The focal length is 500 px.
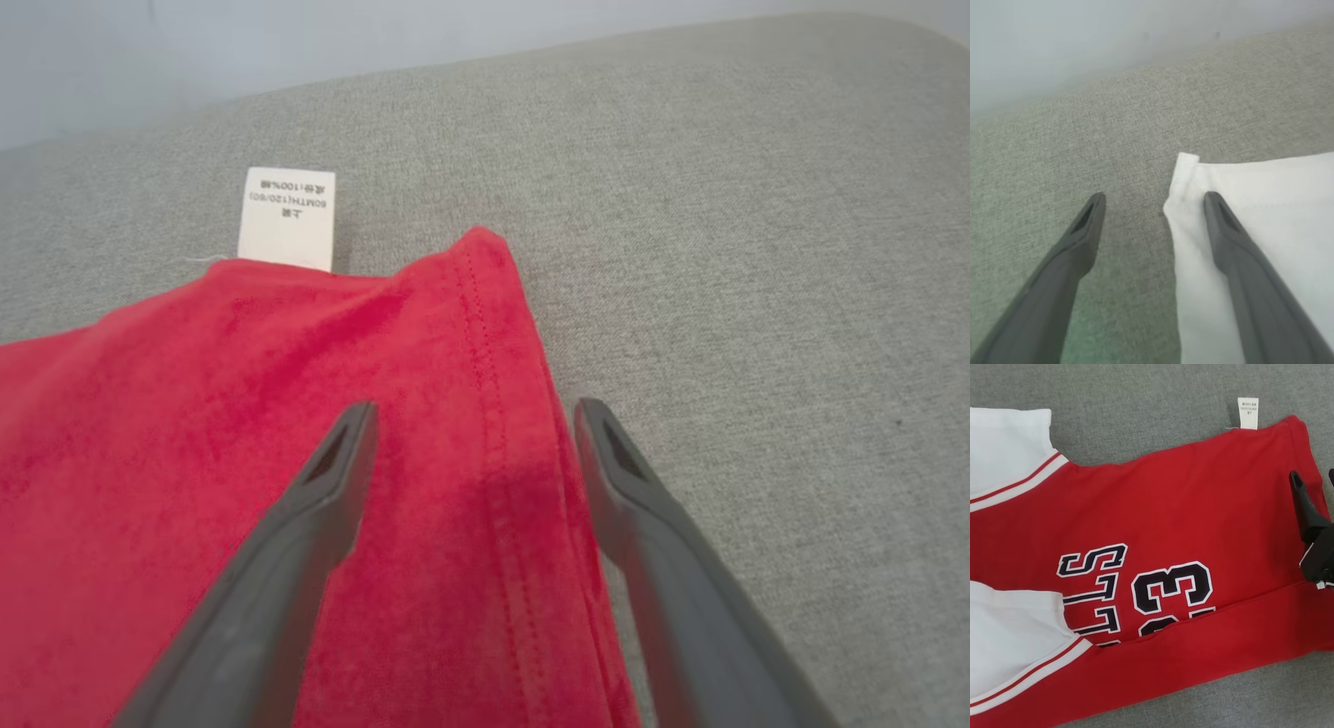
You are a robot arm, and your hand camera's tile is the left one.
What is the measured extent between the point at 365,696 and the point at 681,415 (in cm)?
10.0

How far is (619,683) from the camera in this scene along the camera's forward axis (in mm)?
93

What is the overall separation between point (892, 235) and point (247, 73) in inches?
16.46

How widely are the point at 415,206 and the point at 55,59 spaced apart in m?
0.364

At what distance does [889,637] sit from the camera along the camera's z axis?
0.100 m

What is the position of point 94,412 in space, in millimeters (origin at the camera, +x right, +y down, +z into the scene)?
(-105, 13, 132)

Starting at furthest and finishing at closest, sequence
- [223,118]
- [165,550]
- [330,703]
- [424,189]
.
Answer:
[223,118]
[424,189]
[165,550]
[330,703]

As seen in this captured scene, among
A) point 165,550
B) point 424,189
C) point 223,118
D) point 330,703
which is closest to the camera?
point 330,703

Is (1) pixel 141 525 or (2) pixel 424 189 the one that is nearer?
(1) pixel 141 525

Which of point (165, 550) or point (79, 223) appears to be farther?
point (79, 223)

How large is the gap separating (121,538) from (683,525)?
13.1cm

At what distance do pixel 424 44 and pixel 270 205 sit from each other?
0.981 feet

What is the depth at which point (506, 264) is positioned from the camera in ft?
0.505

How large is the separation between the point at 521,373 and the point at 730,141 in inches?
5.43

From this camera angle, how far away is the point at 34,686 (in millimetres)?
104

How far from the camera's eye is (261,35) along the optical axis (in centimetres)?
36.3

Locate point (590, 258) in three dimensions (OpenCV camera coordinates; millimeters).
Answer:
(35, -34, 163)

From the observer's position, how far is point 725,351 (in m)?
0.140

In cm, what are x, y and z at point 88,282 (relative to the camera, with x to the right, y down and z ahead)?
(-13.7, -2.8, 17.3)

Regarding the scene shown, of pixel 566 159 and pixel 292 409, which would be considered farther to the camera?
pixel 566 159

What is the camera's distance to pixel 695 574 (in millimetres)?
66

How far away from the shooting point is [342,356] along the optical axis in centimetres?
14.5

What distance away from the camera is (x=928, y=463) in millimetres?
120
